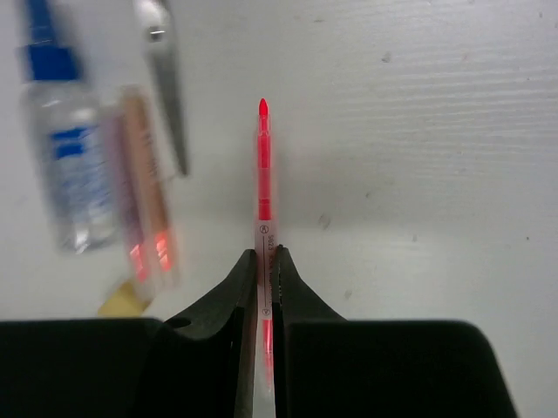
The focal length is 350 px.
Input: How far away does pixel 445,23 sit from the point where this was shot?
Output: approximately 5.6 inches
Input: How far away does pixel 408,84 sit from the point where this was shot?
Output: approximately 6.1 inches
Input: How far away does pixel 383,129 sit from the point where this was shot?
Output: approximately 6.4 inches
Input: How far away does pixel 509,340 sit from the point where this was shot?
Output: approximately 7.3 inches
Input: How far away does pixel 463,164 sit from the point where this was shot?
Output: approximately 6.3 inches
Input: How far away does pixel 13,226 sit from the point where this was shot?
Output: approximately 9.3 inches
